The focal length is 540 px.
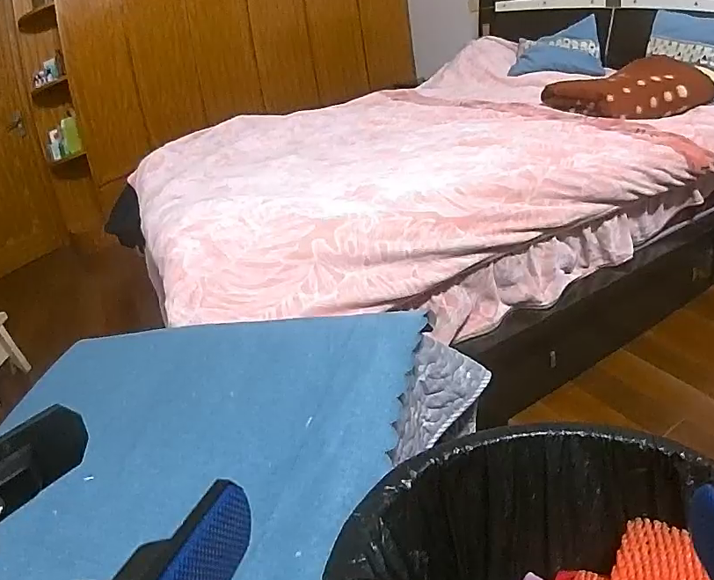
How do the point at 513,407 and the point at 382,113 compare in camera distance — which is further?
the point at 382,113

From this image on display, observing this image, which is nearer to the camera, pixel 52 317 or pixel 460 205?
pixel 460 205

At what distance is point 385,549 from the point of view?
35.2cm

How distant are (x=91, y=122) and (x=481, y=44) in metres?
2.25

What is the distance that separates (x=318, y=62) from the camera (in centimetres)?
335.6

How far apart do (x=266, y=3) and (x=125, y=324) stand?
2159 millimetres

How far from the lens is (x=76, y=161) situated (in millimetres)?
3036

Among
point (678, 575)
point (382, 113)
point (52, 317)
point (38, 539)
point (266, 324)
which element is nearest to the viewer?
point (678, 575)

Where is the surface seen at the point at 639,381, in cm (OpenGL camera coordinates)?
(66.7, -21.3, -114.2)

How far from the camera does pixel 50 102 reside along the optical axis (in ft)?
9.35

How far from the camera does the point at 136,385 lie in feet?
2.17

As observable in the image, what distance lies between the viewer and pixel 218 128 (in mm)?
2074

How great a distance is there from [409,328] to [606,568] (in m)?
0.35

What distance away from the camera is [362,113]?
1.97 metres

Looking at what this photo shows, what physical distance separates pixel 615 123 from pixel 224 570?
5.042 feet

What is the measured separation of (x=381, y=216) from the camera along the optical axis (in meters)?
0.97

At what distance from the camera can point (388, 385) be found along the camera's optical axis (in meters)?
0.56

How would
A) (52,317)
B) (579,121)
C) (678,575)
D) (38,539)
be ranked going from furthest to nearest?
(52,317)
(579,121)
(38,539)
(678,575)

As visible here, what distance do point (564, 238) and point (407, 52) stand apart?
9.803 feet

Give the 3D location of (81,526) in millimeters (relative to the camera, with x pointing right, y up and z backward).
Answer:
(-290, -222, -454)

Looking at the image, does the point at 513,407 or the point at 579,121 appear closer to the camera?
the point at 513,407

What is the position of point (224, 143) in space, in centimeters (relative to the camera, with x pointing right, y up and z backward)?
(-49.5, 53.1, -188.0)

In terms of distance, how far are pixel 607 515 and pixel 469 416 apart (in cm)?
35.5
